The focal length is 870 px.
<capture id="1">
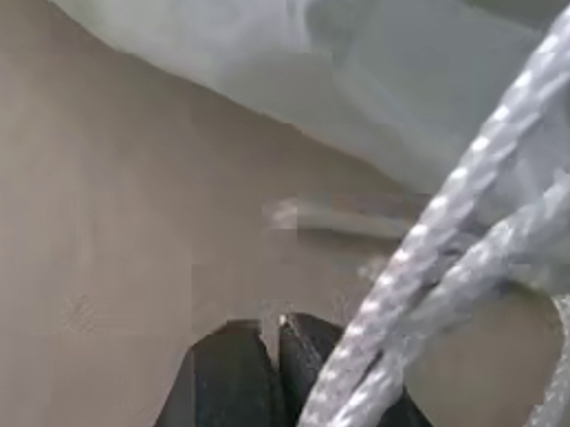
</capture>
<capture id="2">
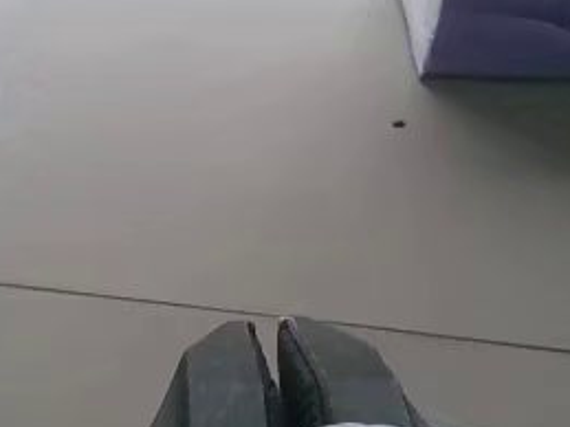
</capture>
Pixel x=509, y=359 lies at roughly 211 mm from the camera.
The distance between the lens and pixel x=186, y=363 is 79 mm.
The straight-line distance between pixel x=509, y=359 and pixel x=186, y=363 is 147 mm.
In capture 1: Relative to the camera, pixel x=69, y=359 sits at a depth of 112 mm.
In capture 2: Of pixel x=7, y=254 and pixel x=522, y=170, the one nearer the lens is pixel x=7, y=254.
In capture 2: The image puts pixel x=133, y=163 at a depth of 270 mm.
